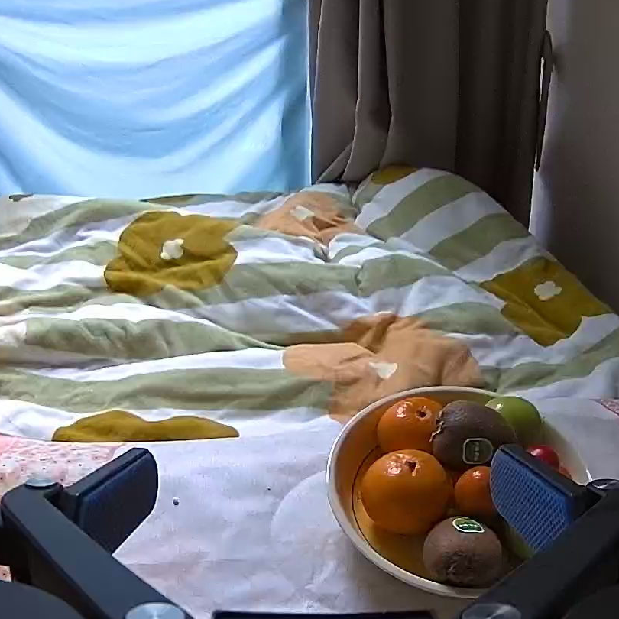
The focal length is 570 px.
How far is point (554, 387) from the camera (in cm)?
76.6
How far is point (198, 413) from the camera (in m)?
0.75
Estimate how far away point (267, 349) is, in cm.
87.0
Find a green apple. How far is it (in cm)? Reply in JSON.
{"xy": [516, 409], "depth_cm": 41.6}
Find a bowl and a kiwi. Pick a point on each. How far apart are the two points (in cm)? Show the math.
Bowl: pixel (398, 555), depth ≈ 35.7 cm
Kiwi: pixel (470, 430), depth ≈ 37.1 cm
Offset across the image ≈ 9.6 cm
Depth offset = 37.1 - 35.7 = 1.4 cm
Distance = √(offset across the image² + depth offset²) = √(9.6² + 1.4²) = 9.7 cm
